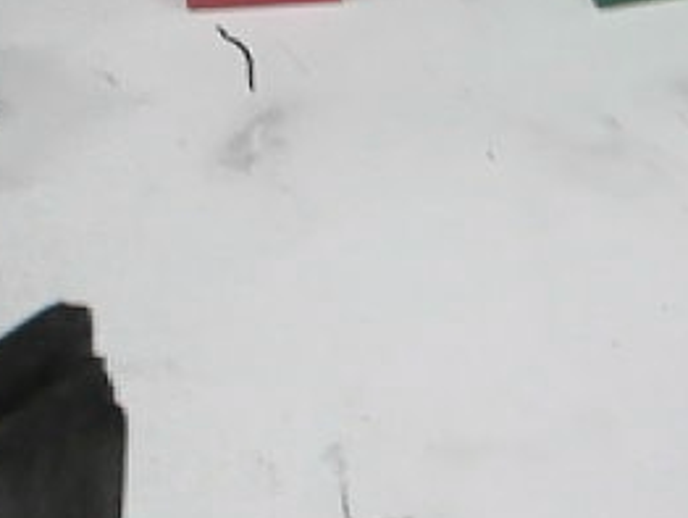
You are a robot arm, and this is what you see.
Pixel [135, 67] is how far from the camera? Roughly is fine.
Estimated at 49cm.

Determine the distance from pixel [148, 379] to pixel [410, 6]. Roughly is fine.
Close to 18cm.

what's the real distance pixel [135, 67] to pixel [140, 237]
Roughly is fine.
approx 8cm

Check if pixel [410, 6] is closer to camera than pixel [148, 379].
no

Pixel [476, 19] to pixel [232, 329], how far? Roughly is fine.
I get 16cm.

please estimate depth for pixel [232, 329]
Roughly is fine.
It's 43cm away.

Please tell me the depth of pixel [242, 253] as seen from the camera. Roughly is fine.
Close to 45cm.

